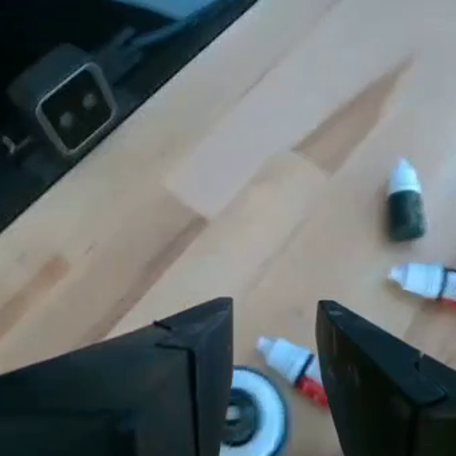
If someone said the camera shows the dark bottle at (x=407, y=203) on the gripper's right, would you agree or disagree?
agree
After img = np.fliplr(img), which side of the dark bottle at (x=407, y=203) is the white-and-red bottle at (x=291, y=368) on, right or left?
right
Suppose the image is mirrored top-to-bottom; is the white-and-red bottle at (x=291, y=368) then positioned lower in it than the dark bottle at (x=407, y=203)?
no
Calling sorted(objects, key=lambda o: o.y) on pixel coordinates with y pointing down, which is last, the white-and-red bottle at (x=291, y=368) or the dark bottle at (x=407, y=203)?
the white-and-red bottle
